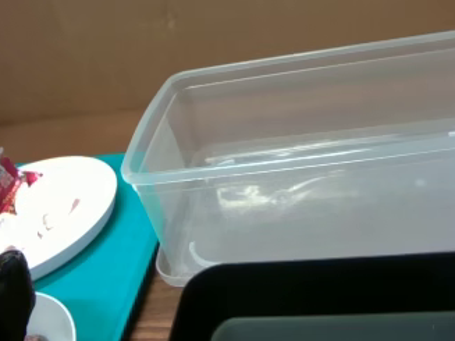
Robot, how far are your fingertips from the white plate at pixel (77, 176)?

about 42.5cm

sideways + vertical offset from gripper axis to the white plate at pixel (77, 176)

left by 18.1cm, then down by 19.1cm

